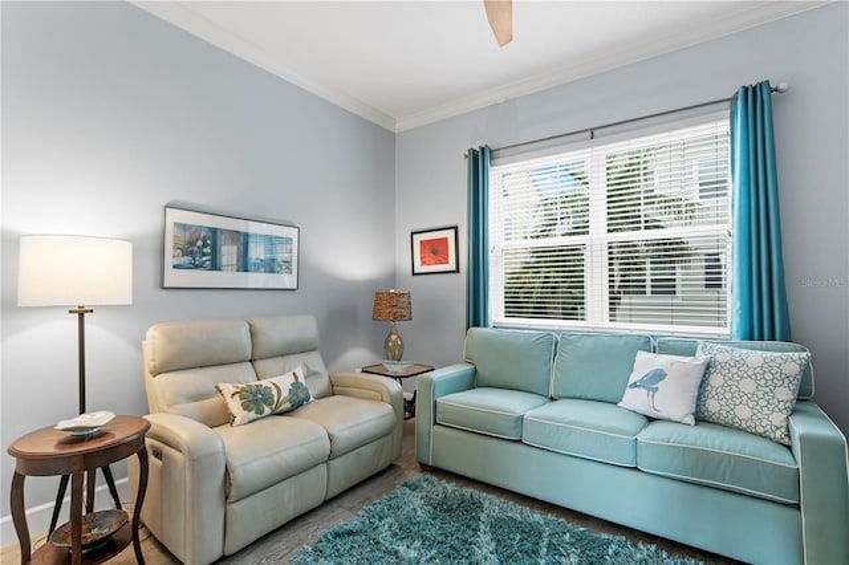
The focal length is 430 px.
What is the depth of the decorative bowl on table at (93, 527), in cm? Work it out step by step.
Edges: (53, 545), (128, 514)
Actual span ≈ 33.9 cm
Span in pixels = sqrt((128 - 53)^2 + (545 - 514)^2) = 81 px
Depth = focal length * actual span / span in pixels = 430 * 33.9 / 81 = 180.0 cm
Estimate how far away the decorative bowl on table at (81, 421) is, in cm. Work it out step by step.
Edges: (54, 427), (116, 416)
Actual span ≈ 24.9 cm
Span in pixels = sqrt((116 - 54)^2 + (427 - 416)^2) = 63 px
Depth = focal length * actual span / span in pixels = 430 * 24.9 / 63 = 170.0 cm
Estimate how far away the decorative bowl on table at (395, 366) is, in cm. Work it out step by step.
Edges: (381, 364), (413, 365)
Actual span ≈ 26.3 cm
Span in pixels = sqrt((413 - 381)^2 + (365 - 364)^2) = 32 px
Depth = focal length * actual span / span in pixels = 430 * 26.3 / 32 = 353.4 cm
